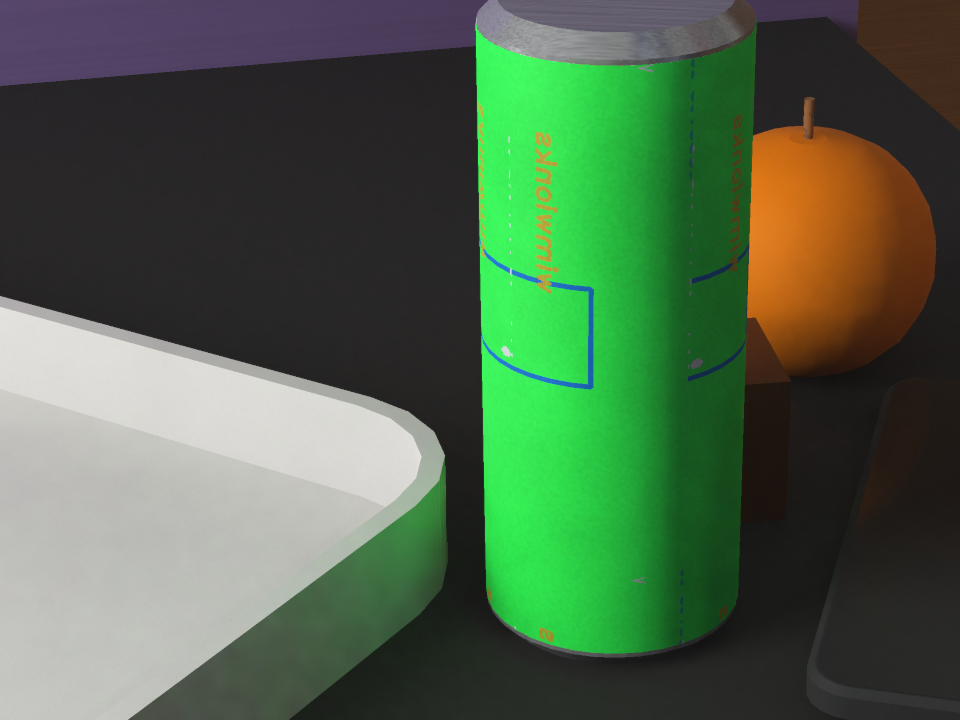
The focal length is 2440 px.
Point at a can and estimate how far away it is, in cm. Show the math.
Location: (614, 317)
Edges: (481, 331), (746, 331)
Size in pixels = 746 - 481 = 265 px
True size: about 5.2 cm
Distance = focal length * true size / size in pixels = 2440 * 5.2 / 265 = 47.9 cm
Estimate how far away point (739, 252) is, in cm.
47.0
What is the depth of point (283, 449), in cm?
56.6
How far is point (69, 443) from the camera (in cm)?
58.5
